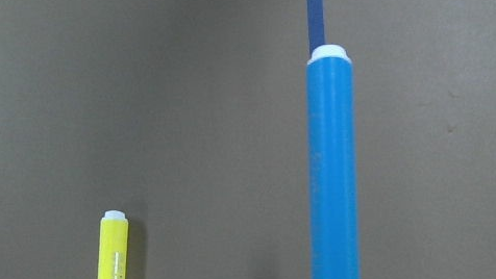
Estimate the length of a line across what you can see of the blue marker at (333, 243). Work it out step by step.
Real size ≈ 1.4 cm
Edge pixels: (311, 244), (356, 243)
Apparent size = √((356 − 311)² + (244 − 243)²) = 45 px
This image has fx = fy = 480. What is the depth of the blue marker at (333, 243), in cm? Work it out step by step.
Distance = focal length × real size / apparent size = 480 × 1.4 / 45 = 14.9 cm
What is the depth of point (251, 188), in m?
0.288
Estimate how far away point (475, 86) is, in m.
0.284
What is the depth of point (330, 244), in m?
0.145
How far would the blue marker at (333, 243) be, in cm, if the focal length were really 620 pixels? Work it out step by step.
Distance = focal length × real size / apparent size = 620 × 1.4 / 45 = 19.3 cm
